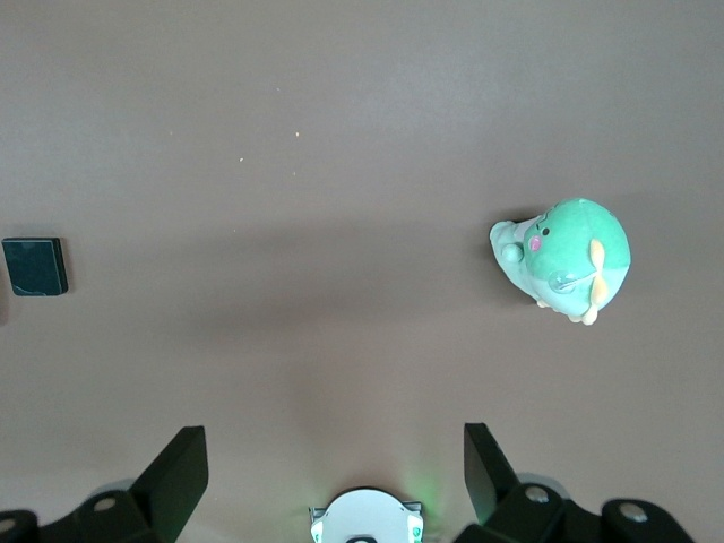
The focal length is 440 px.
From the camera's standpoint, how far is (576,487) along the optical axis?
27.81 inches

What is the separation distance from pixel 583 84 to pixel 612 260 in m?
0.257

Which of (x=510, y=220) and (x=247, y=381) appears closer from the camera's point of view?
(x=510, y=220)

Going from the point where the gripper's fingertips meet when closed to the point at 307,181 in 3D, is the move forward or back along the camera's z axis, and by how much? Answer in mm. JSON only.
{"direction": "forward", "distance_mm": 423}

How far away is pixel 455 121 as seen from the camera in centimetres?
56.1

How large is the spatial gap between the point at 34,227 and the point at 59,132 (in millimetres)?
143

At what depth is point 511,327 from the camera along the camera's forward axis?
0.635m

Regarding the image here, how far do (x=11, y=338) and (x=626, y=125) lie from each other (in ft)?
3.051

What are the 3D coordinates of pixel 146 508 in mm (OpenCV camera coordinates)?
(-57, 61, 112)

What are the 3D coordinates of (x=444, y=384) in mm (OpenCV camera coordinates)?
(120, 168, 663)

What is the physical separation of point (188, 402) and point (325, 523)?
0.297 metres

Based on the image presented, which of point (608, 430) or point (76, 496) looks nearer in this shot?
point (608, 430)

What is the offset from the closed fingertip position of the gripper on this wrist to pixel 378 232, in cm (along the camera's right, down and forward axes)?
(2.9, -11.6, 43.9)

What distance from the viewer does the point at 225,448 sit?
707 mm

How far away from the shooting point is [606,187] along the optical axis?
22.70 inches

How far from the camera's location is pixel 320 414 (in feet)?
2.244

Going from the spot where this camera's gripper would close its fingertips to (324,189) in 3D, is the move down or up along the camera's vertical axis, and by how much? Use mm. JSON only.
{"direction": "up", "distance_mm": 172}

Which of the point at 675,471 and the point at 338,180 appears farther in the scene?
the point at 675,471

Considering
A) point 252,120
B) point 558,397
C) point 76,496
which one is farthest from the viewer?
point 76,496

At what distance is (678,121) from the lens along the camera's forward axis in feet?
1.811

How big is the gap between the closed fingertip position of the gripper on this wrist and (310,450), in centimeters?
59.0

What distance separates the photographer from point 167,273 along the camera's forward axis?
2.063ft

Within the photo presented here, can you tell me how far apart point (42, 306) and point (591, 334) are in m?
0.814

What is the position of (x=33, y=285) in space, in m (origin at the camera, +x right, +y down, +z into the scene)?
(-0.476, 0.018, 0.623)

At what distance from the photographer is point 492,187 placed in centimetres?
58.1

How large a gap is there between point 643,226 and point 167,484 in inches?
25.59

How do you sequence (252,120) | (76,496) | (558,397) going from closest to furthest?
(252,120)
(558,397)
(76,496)
